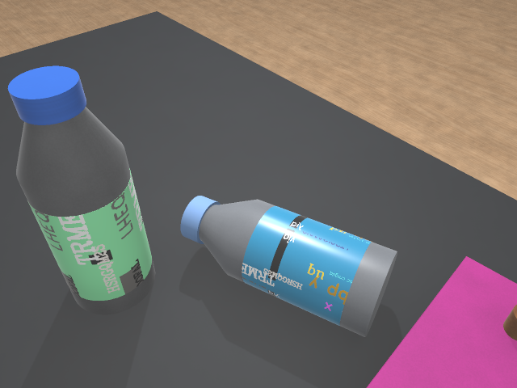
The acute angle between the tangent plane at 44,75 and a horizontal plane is 0°.
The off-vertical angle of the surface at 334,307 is 12°.
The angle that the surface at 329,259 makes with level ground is 23°.
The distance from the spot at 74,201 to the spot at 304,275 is 12 centimetres.
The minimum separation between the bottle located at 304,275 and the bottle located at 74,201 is 2 centimetres.
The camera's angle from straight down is 47°.
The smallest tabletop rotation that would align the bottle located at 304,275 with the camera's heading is 61°.
